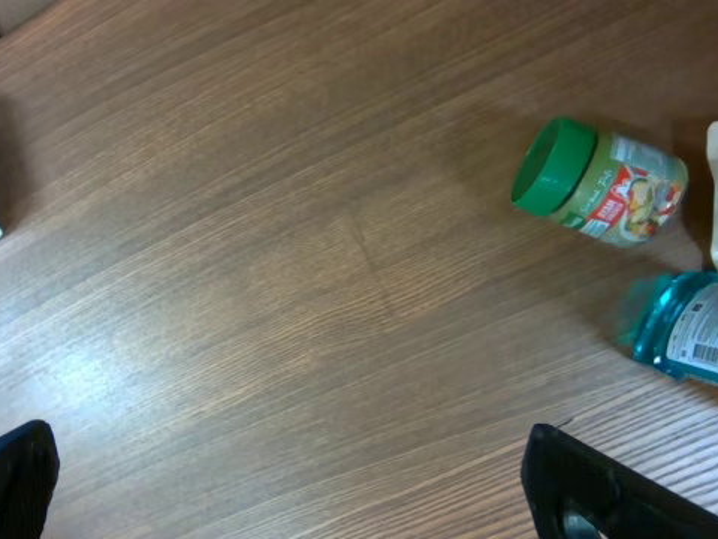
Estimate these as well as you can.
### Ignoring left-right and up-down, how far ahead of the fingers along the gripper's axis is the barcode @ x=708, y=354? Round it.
About 0.17 metres.

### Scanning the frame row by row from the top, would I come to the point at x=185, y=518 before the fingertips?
No.

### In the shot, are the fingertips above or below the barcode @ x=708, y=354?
Below.

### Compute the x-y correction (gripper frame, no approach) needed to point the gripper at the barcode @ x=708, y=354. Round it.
Right by 0.25 metres, then down by 0.09 metres.

